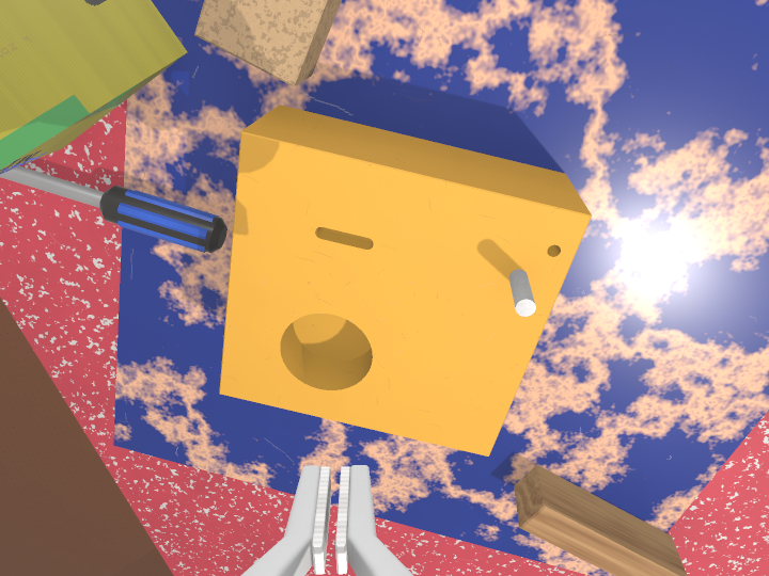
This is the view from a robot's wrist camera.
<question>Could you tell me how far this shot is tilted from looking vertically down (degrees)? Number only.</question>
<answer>29</answer>
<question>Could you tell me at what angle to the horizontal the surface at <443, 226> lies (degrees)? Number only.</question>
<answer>0</answer>
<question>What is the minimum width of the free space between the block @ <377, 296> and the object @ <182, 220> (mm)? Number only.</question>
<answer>17</answer>
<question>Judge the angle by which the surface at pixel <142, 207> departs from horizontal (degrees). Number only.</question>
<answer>53</answer>
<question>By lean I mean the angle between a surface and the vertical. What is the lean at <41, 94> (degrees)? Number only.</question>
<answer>57</answer>
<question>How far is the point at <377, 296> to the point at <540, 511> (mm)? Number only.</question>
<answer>161</answer>
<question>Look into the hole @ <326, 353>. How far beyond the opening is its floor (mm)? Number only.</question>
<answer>22</answer>
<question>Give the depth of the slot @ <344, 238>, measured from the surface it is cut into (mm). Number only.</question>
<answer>8</answer>
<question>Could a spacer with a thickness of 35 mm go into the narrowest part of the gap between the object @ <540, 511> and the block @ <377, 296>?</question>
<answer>Yep</answer>
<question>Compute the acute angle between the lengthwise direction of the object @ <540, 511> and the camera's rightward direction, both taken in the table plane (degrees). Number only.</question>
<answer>30</answer>
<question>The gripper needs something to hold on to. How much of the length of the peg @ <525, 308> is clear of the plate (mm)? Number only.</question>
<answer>23</answer>
